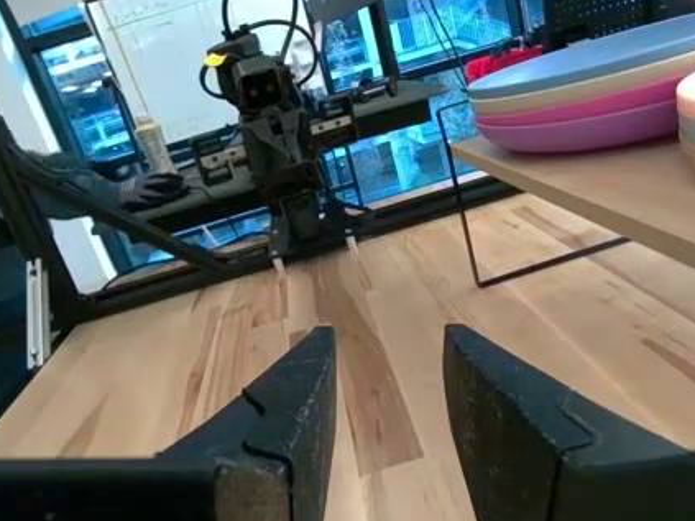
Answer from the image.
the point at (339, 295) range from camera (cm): 62
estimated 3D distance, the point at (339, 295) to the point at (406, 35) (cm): 283
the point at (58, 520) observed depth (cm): 4
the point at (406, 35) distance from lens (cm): 309
